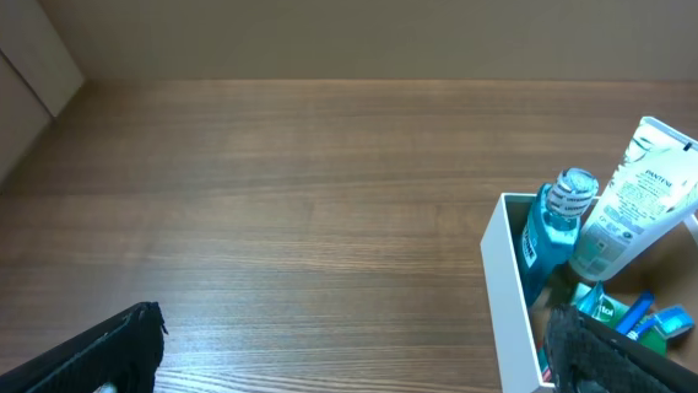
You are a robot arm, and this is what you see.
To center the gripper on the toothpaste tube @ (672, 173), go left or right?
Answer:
right
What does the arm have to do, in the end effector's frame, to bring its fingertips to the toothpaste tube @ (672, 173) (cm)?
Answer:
right by 25.7 centimeters; down by 6.3 centimeters; forward by 22.1 centimeters
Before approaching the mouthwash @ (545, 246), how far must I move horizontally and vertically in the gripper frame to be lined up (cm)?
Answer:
right by 16.8 centimeters; down by 13.5 centimeters
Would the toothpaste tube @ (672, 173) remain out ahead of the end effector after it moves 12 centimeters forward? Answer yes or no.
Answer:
yes
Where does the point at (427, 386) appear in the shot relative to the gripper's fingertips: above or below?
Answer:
below
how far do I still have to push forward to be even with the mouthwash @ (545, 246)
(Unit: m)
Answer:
about 0.222 meters
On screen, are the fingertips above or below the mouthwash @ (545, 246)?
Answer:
below
